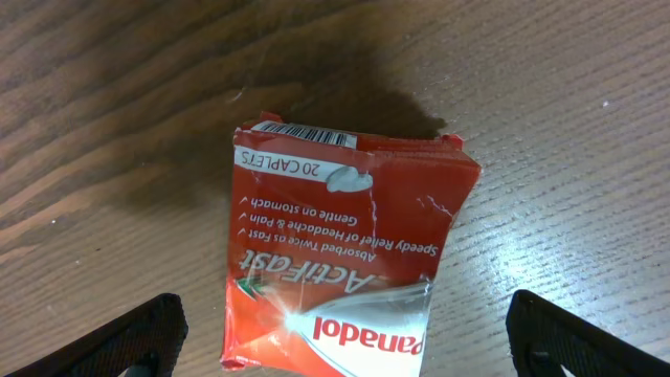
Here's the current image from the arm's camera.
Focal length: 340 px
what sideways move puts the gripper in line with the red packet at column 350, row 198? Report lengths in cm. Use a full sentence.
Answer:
The off-center distance of the red packet at column 350, row 198 from the gripper centerline is 0.4 centimetres right.
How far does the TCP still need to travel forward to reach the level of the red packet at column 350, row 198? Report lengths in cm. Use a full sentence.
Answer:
The along-axis distance from the fingertips to the red packet at column 350, row 198 works out to 1.3 centimetres.
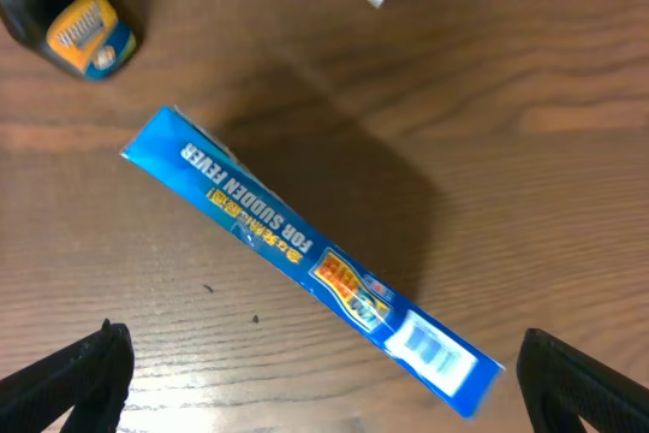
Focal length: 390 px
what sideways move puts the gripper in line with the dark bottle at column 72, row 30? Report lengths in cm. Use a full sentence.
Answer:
The off-center distance of the dark bottle at column 72, row 30 from the gripper centerline is 12.2 centimetres left.
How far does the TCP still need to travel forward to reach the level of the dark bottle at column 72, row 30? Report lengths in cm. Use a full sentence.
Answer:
The along-axis distance from the fingertips to the dark bottle at column 72, row 30 works out to 13.3 centimetres.
